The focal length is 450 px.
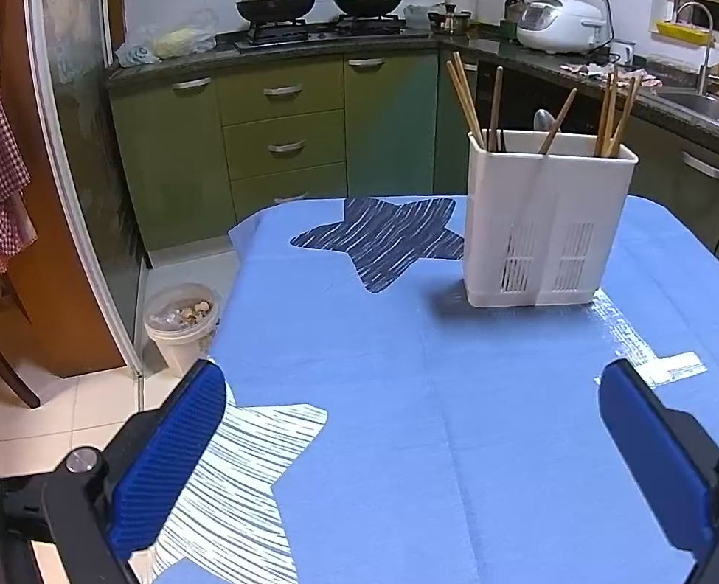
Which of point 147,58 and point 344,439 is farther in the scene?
point 147,58

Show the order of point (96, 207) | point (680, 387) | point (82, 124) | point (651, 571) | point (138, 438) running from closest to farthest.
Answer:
point (138, 438)
point (651, 571)
point (680, 387)
point (82, 124)
point (96, 207)

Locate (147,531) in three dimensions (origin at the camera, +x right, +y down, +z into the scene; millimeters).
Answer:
(-43, 48, 74)

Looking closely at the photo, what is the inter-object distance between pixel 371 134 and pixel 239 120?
21.06 inches

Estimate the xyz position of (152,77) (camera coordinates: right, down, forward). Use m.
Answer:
(-0.735, -0.706, 1.316)

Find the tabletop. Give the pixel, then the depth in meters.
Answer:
(453, 457), 0.300 meters

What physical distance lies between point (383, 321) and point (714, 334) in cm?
34.1

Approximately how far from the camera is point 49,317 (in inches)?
44.80

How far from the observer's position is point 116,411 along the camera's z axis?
1.187m

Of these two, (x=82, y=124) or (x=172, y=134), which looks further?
(x=172, y=134)

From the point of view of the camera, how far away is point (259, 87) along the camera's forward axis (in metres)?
1.472

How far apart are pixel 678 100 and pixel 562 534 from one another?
1.165m

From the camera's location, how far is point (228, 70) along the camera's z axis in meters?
1.395

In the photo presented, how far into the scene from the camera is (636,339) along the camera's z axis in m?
0.370

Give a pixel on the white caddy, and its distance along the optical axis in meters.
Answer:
(546, 228), 0.364 meters

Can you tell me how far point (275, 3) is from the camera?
1.421 metres

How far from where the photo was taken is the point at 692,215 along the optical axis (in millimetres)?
785

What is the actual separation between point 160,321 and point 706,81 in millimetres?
1798

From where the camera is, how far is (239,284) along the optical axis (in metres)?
0.474
